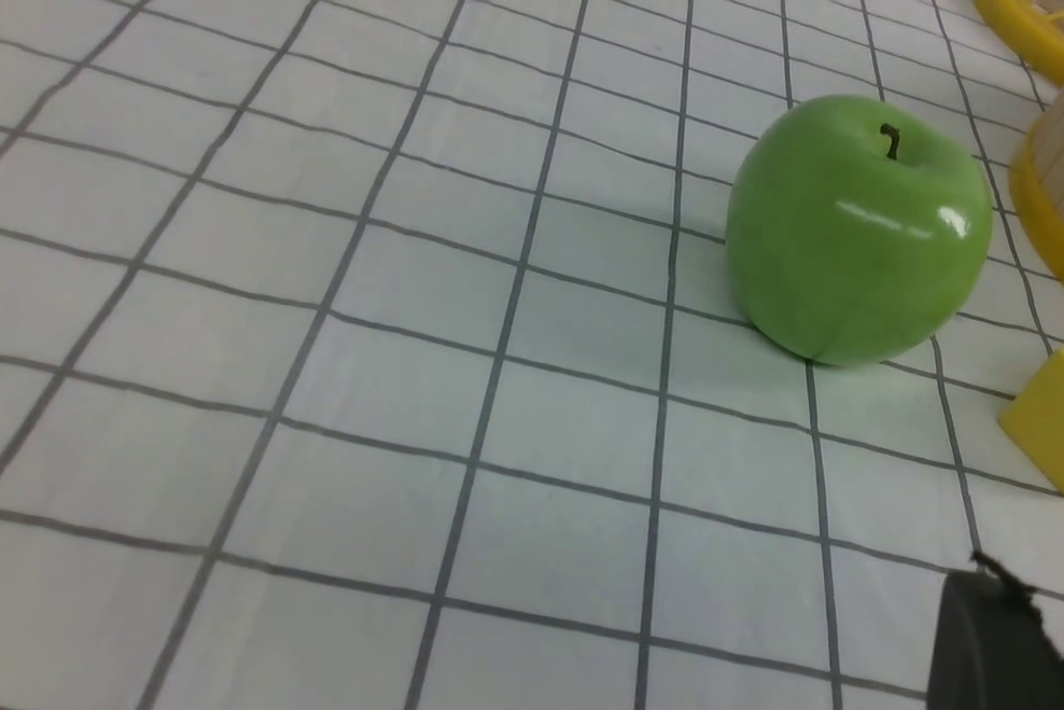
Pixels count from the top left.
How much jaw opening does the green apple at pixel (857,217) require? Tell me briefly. roughly 76 mm
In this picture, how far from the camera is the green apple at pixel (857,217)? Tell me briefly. Around 265 mm.
